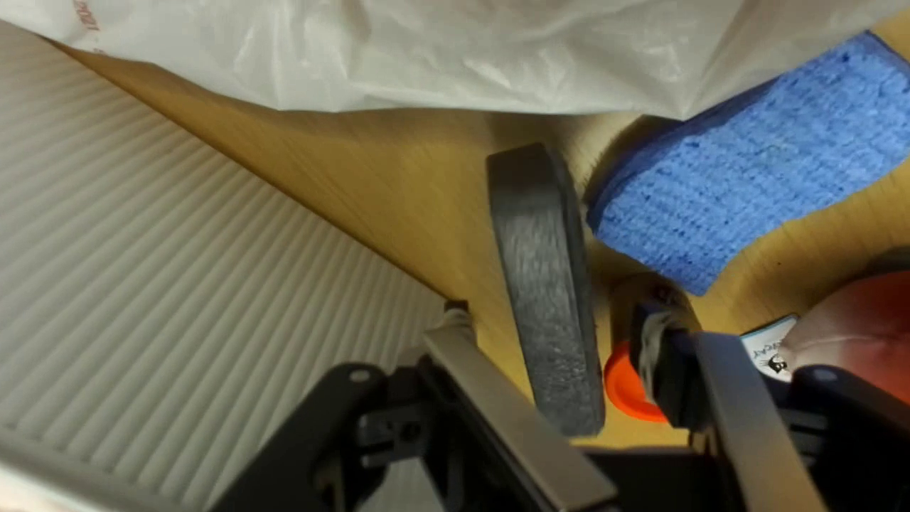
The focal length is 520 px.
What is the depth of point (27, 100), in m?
0.199
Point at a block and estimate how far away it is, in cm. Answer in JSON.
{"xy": [540, 270], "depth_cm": 16.9}
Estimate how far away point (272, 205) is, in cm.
24.7
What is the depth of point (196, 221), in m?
0.214
